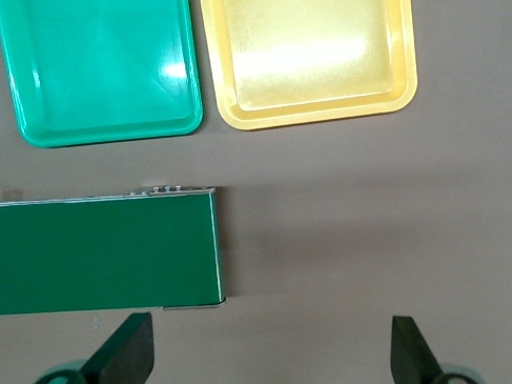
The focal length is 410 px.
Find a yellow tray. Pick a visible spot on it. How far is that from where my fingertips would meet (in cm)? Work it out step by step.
Where the fingertips would meet: pixel (276, 325), depth ≈ 16.4 cm
Yellow tray: pixel (306, 1), depth ≈ 53.8 cm
Forward = object depth - fingertip depth = 53.8 - 16.4 = 37.4 cm
Right of the fingertips ≈ 1.5 cm
Down from the fingertips ≈ -29.3 cm
Total distance = sqrt(forward^2 + right^2 + down^2) = sqrt(37.4^2 + 1.5^2 + (-29.3)^2) = 47.5 cm
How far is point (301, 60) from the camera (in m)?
0.552
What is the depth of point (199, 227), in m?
0.526
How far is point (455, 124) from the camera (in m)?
0.563
